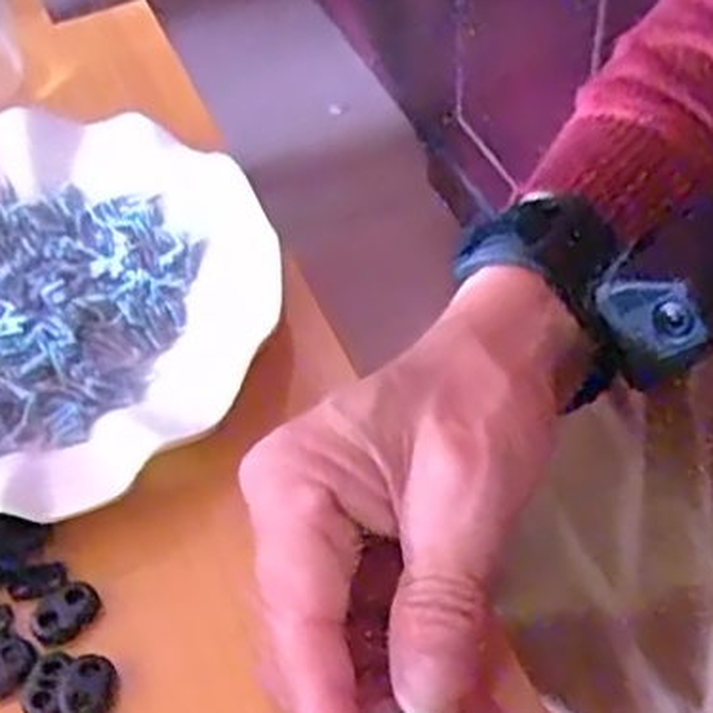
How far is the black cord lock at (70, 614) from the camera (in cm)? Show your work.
Edges: (34, 636), (97, 591)
Actual size ≈ 2.4 cm
Apparent size = √((97 - 34)² + (636 - 591)²) = 77 px
Focal length ≈ 1060 px
Depth = focal length × actual size / apparent size = 1060 × 2.4 / 77 = 33.0 cm
